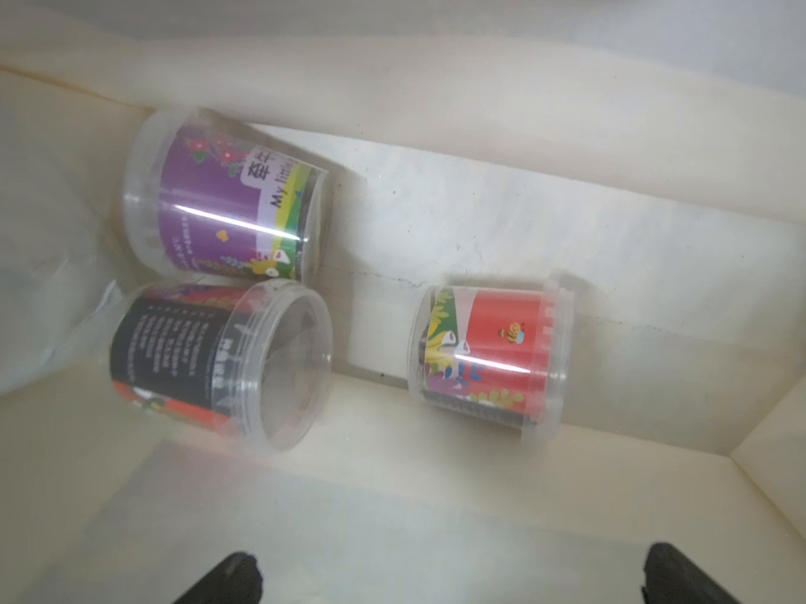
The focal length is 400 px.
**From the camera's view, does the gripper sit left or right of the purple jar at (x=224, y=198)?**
right

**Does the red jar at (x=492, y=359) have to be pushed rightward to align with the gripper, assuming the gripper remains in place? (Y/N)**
N

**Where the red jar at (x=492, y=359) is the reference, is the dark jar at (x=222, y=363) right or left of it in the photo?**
left

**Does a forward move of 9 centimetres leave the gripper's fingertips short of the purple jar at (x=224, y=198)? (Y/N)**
Y

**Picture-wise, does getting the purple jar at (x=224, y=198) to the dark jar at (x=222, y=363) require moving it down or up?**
down

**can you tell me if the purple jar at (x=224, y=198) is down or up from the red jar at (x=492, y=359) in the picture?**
up

